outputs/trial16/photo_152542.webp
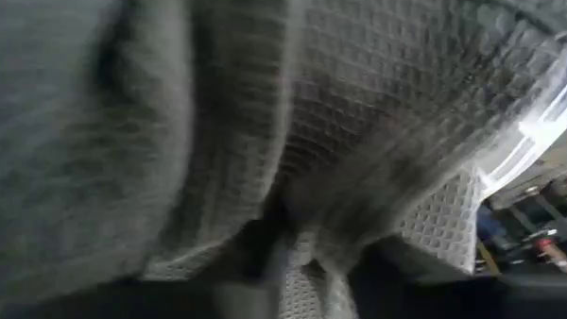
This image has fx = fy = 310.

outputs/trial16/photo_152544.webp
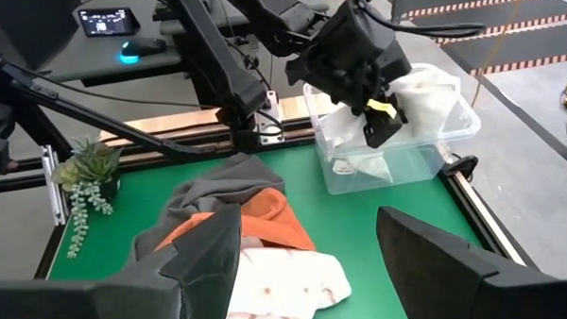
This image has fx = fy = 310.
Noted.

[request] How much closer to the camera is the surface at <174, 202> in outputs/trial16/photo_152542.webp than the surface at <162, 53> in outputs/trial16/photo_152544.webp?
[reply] 0.789 metres
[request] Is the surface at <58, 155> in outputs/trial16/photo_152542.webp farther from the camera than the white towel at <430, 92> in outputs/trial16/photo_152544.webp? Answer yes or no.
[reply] No
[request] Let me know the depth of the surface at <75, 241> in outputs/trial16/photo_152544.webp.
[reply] ~0.529 metres
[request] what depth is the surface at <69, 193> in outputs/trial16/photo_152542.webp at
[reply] ~0.069 metres
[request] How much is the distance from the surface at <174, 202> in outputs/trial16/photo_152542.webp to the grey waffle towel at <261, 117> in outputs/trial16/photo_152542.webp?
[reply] ~0.033 metres
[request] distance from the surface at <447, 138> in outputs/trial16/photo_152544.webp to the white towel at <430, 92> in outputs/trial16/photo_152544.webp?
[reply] ~0.075 metres
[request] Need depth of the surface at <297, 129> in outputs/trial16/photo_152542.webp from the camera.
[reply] ~0.082 metres
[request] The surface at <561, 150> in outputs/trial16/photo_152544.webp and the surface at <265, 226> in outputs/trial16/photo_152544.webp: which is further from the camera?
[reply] The surface at <561, 150> in outputs/trial16/photo_152544.webp
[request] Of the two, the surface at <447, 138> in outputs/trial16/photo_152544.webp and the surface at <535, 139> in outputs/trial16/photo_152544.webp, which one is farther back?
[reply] The surface at <535, 139> in outputs/trial16/photo_152544.webp
